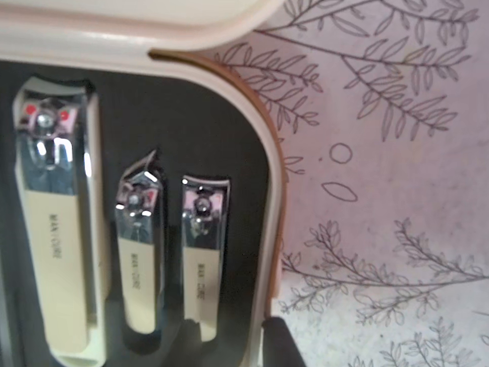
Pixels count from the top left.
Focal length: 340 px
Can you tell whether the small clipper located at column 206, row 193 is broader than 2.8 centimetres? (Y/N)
N
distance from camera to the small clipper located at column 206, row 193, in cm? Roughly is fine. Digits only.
9
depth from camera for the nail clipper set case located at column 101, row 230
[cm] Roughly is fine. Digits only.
9
